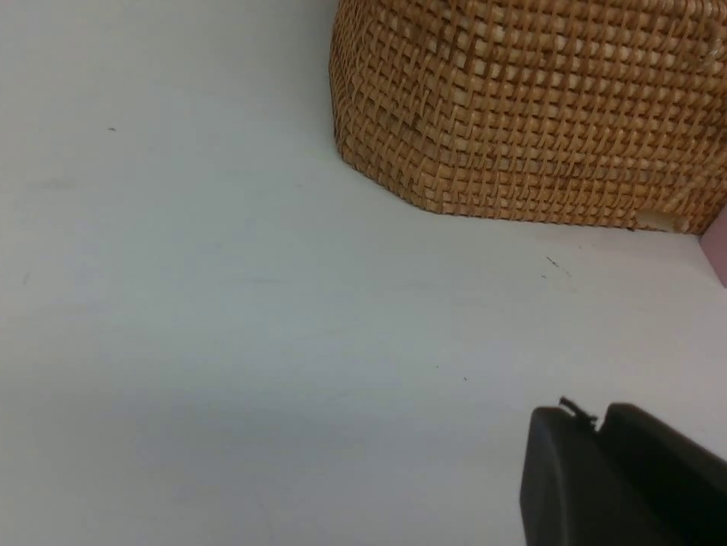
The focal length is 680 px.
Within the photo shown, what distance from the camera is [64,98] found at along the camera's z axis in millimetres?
341

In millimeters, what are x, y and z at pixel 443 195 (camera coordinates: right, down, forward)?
(38, -37, 331)

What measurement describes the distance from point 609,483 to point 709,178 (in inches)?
11.70

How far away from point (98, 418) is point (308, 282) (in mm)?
102

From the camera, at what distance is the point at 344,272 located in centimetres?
29.7

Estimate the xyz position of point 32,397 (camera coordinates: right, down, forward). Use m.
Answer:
(-0.110, 0.041, 0.221)

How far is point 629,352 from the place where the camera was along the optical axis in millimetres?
301

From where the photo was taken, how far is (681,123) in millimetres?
318

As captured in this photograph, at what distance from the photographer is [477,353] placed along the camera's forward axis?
0.919 ft

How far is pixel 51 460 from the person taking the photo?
20.8 cm

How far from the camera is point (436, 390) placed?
26.2 cm

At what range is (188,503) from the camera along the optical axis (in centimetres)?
20.8

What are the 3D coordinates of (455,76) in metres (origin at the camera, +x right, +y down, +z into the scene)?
(0.038, -0.083, 0.292)

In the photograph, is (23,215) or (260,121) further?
(260,121)

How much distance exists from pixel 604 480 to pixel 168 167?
271 mm

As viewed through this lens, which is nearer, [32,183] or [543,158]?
[32,183]

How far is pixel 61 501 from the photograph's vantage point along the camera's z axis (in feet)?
0.655

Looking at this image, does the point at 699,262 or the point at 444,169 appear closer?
the point at 444,169

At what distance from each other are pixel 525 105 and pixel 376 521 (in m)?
0.184

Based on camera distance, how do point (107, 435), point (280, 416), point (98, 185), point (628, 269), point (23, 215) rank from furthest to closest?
point (628, 269) > point (98, 185) > point (23, 215) > point (280, 416) > point (107, 435)

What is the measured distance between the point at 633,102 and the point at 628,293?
86 millimetres

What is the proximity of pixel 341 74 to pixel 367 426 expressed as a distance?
196 mm

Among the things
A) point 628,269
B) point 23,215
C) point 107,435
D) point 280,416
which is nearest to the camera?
point 107,435
